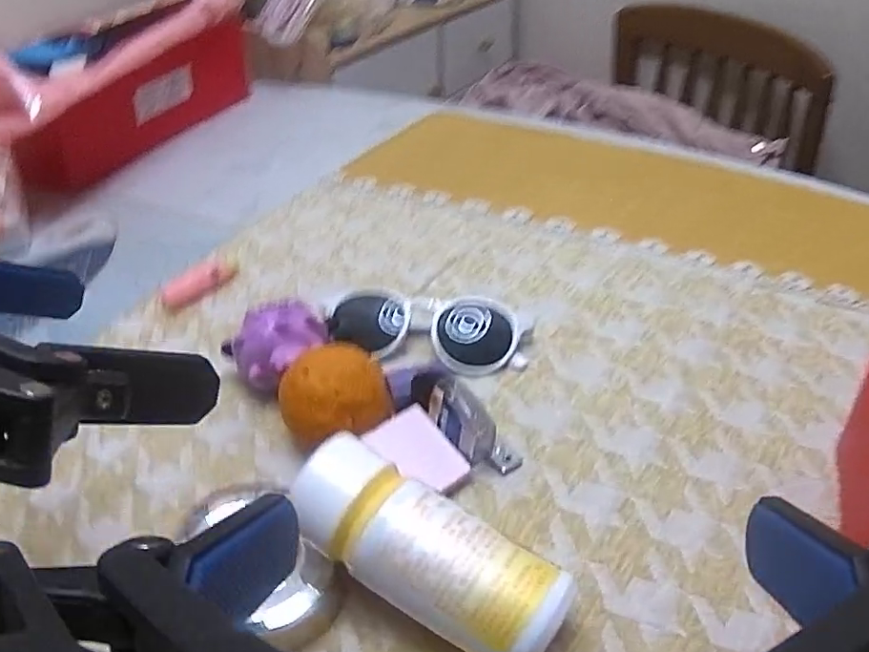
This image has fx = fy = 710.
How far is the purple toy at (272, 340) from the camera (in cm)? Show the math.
True size: about 5.2 cm
Edge pixels: (240, 373), (309, 305)
Size in the image = sqrt((309 - 240)^2 + (373 - 305)^2) = 97 px
Depth = focal length * true size / size in the image = 710 * 5.2 / 97 = 38.1 cm
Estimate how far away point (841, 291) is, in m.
0.464
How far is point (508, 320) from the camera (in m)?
0.404
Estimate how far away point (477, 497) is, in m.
0.326
